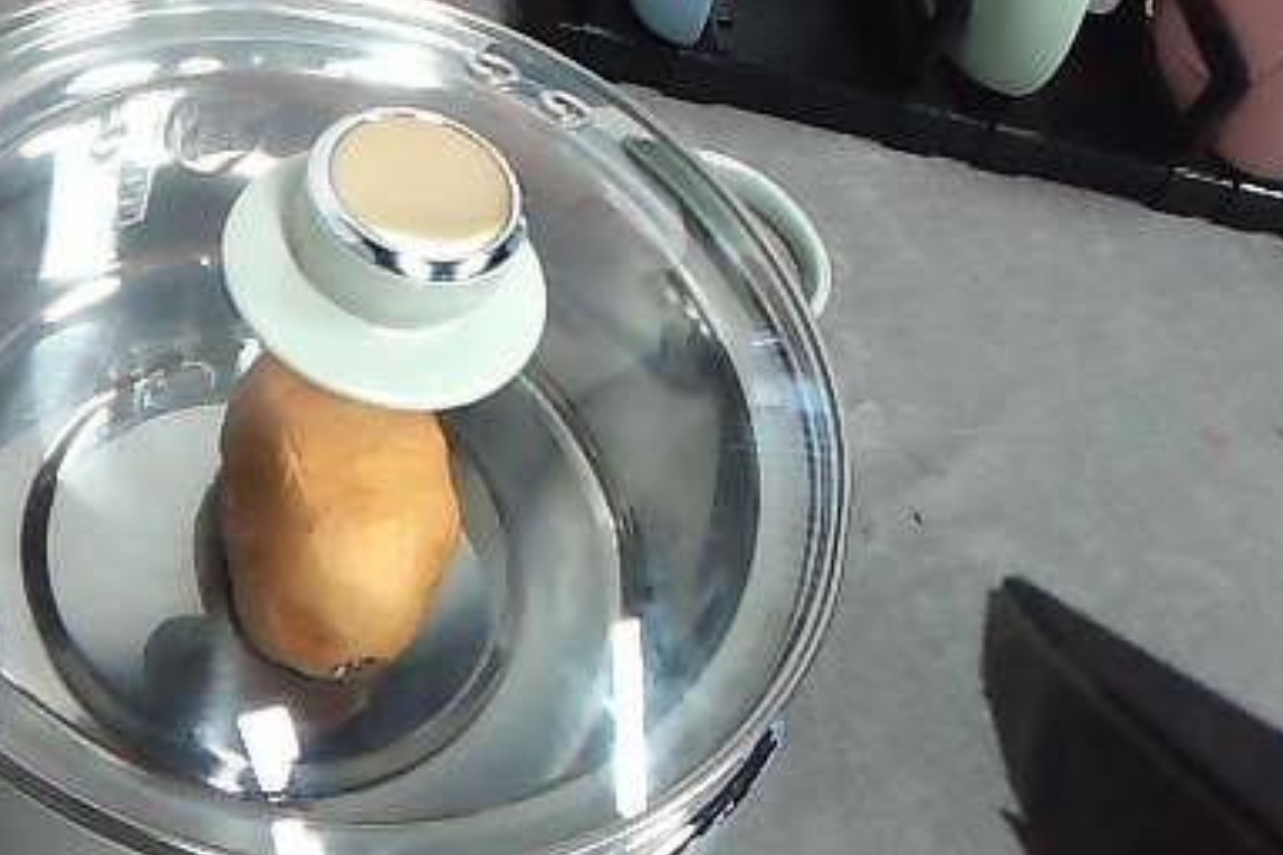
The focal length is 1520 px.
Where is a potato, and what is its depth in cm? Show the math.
Location: (336, 514)
Endpoints: (217, 491), (442, 569)
Size in pixels = √((442 − 217)² + (569 − 491)²) = 238 px
Actual size ≈ 6.2 cm
Depth = focal length × actual size / size in pixels = 1520 × 6.2 / 238 = 39.6 cm
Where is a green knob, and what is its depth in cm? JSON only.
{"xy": [403, 249], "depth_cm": 29.8}
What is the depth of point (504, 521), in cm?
45.5
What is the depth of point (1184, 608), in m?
0.564
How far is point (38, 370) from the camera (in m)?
0.417
